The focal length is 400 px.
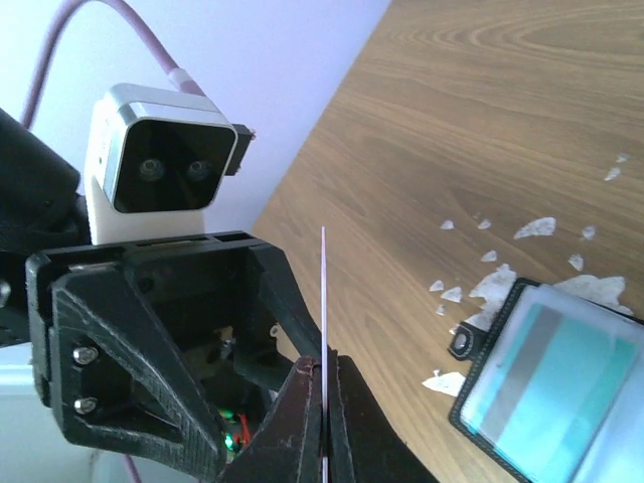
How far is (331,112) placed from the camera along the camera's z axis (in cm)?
58.0

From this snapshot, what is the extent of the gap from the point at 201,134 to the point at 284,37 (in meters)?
0.501

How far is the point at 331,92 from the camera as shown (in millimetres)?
626

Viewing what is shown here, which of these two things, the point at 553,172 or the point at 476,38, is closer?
the point at 553,172

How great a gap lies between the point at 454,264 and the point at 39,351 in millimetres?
259

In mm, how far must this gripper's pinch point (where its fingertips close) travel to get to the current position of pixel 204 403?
42

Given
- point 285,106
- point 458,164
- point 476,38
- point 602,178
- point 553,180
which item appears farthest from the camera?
point 285,106

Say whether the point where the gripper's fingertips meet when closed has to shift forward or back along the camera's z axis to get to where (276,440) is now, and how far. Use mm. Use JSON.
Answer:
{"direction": "back", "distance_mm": 38}

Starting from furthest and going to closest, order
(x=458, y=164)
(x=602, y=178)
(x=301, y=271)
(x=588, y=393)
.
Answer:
(x=301, y=271), (x=458, y=164), (x=602, y=178), (x=588, y=393)

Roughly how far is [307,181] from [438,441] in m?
0.378

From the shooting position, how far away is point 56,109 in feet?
1.711

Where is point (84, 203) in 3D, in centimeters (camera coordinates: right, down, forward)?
(-13.1, -2.2, 21.4)

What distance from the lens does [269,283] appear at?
172 millimetres

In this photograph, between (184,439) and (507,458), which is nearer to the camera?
(184,439)

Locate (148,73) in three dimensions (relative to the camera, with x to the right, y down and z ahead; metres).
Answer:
(-0.241, -0.233, 0.537)

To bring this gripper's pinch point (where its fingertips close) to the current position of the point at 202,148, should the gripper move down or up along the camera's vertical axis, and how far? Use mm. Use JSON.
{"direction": "up", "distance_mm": 69}

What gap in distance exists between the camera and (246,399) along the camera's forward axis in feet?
1.411

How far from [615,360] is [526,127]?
181 mm

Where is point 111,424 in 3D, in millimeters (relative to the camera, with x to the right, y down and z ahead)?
(-74, 63, 137)

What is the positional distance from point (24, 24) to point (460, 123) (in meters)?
0.517

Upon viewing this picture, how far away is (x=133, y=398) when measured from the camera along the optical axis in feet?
0.487

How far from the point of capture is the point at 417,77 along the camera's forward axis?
0.439 metres

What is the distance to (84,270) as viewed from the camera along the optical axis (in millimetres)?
138

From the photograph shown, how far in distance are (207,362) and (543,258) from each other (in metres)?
0.210

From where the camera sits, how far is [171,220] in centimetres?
17.6

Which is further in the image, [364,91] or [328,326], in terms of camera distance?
[364,91]

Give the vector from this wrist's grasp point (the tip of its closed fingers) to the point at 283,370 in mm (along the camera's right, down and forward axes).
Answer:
(-18, 24, 79)
